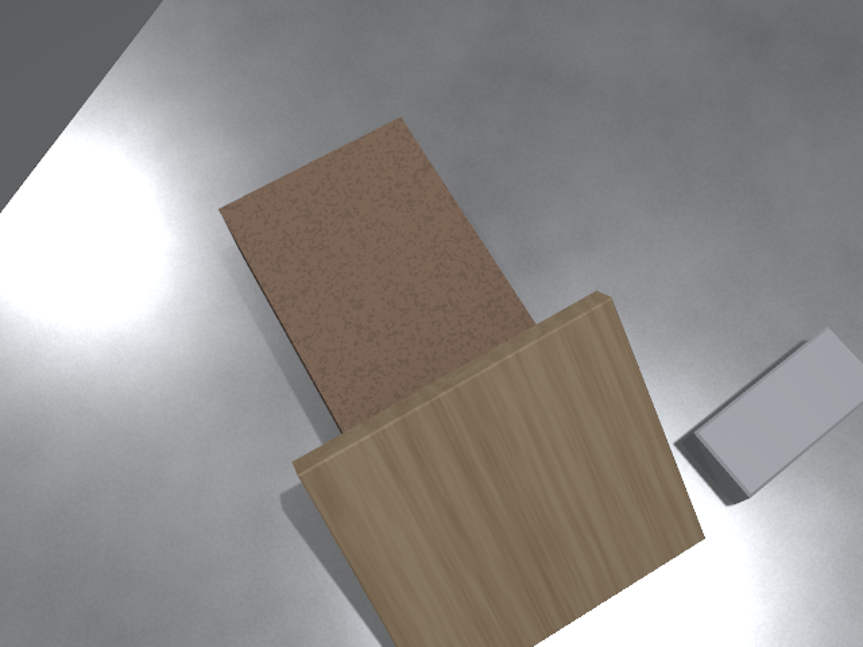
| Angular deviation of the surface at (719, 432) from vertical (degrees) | 90 |
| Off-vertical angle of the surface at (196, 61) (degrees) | 90 |
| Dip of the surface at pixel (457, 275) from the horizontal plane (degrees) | 0 |
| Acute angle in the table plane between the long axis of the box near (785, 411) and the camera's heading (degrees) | 53 |
